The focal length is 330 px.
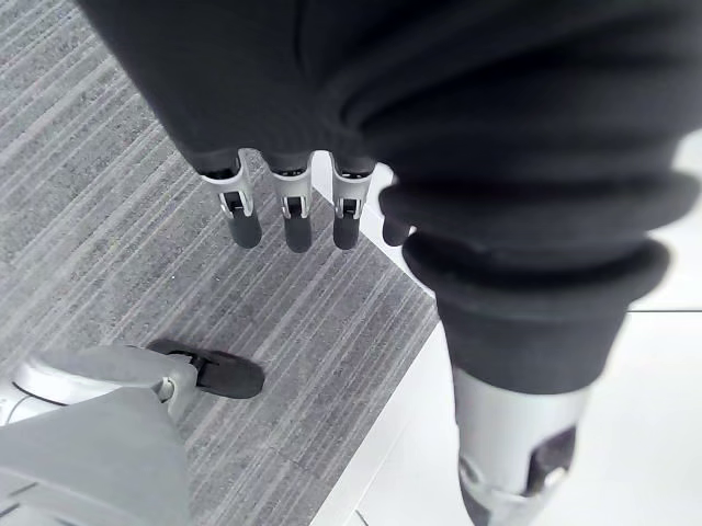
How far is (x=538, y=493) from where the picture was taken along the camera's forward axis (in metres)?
0.07

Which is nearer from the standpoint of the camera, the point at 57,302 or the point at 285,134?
the point at 285,134

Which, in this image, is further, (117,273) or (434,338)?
(434,338)

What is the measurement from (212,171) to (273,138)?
2.62 inches

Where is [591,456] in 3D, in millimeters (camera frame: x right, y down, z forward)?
(228, 184, 329)

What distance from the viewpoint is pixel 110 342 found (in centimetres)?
48.1

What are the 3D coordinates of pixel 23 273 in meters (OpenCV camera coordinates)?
(-0.473, 0.003, 0.457)

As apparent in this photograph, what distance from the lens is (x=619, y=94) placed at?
42 millimetres

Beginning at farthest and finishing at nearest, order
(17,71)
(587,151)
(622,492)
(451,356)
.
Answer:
(17,71) → (622,492) → (451,356) → (587,151)

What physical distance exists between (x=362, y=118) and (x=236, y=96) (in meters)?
0.03

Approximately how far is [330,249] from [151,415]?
1.320 feet

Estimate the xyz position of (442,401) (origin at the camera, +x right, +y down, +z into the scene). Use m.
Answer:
(0.138, 0.223, 0.568)

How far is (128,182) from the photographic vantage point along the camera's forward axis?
493 mm

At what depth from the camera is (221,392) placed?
505mm

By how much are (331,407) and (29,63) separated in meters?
0.69

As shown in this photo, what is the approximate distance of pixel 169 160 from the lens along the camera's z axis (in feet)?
1.67

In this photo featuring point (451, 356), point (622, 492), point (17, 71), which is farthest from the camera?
point (17, 71)

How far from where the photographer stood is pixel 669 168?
5.0 centimetres

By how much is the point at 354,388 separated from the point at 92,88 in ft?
2.03

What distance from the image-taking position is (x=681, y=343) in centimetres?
32.6

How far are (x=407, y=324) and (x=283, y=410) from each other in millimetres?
262

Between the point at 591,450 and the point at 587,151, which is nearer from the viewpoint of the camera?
the point at 587,151

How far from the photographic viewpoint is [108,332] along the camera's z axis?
48.1 cm
